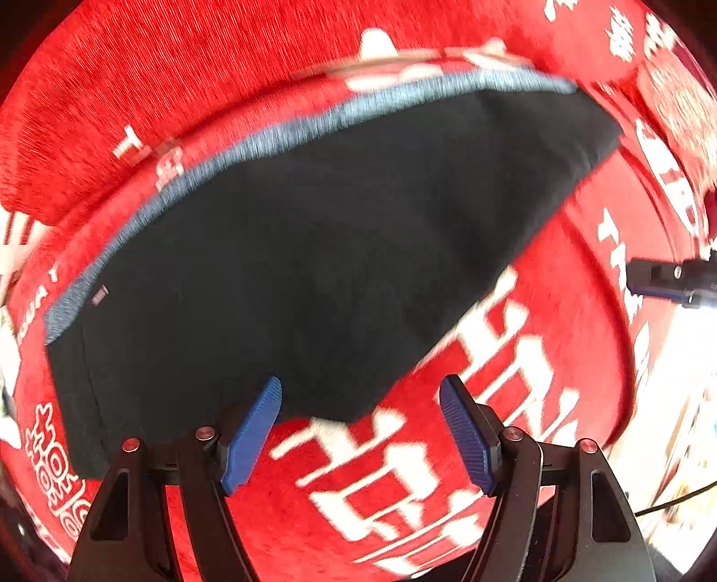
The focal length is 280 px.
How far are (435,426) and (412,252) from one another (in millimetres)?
142

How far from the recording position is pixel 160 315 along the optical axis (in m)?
0.20

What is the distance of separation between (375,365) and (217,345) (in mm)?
126

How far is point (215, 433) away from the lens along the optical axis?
0.243 feet

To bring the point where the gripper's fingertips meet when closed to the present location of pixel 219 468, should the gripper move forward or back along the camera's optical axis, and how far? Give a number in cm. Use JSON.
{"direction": "back", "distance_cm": 6.8}

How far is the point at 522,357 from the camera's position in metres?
0.21

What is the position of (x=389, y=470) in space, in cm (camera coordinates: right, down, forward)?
(2.7, 14.3, 19.7)

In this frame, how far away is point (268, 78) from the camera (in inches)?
8.50

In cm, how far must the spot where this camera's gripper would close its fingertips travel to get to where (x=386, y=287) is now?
8.5

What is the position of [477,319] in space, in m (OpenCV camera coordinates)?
(0.102, 0.017, 0.218)

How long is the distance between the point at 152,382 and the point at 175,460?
0.19m

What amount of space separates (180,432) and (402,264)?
0.24 meters

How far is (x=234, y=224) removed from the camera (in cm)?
20.6

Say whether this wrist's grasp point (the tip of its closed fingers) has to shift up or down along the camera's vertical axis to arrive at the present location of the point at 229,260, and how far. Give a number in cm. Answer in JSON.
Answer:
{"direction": "up", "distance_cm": 6.6}

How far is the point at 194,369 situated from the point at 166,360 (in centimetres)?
3.3

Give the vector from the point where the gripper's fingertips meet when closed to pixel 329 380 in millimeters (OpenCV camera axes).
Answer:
(-20, 25, 64)

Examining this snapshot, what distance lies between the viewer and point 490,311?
0.22 meters

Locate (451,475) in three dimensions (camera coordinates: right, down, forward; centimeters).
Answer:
(8.4, 15.6, 19.7)

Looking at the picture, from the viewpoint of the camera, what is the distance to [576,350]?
214 millimetres

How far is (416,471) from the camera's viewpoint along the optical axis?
0.20 m

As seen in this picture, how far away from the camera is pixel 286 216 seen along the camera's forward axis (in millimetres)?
207

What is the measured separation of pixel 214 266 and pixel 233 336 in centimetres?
6.0
